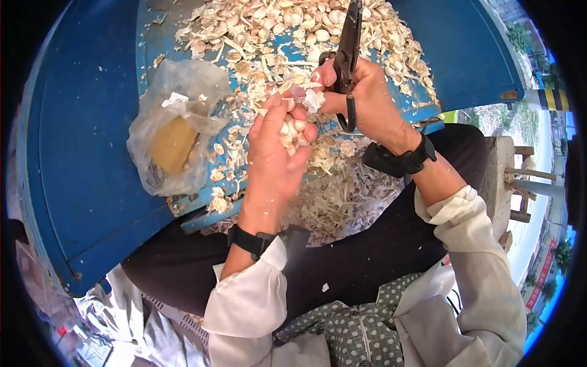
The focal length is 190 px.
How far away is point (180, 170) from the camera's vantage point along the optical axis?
0.827ft

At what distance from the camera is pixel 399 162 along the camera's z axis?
214 mm

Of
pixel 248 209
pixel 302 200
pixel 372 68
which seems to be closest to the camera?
pixel 372 68

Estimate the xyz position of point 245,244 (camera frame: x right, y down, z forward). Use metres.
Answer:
(-0.057, 0.071, 0.207)

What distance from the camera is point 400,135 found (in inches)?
7.12

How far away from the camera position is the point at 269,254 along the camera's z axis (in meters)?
0.20

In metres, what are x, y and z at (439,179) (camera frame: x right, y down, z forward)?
(0.191, -0.005, 0.192)

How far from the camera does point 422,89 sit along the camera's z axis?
309mm

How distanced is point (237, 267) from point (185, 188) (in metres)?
0.14

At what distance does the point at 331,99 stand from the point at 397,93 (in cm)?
23.0

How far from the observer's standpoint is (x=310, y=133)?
0.20 metres

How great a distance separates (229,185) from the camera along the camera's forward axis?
0.910 feet

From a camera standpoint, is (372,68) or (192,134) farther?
(192,134)

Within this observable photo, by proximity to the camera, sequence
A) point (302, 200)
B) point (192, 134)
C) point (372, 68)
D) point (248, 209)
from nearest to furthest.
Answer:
point (372, 68)
point (248, 209)
point (192, 134)
point (302, 200)

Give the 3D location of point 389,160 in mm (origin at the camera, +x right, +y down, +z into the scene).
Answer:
(129, -31, 229)

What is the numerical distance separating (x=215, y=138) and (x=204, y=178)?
62mm

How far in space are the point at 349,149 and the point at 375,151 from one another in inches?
2.05

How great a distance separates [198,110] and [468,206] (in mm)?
400

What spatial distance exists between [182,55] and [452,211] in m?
0.50

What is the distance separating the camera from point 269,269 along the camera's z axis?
20.2 cm

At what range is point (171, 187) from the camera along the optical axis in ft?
0.78

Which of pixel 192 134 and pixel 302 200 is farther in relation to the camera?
pixel 302 200
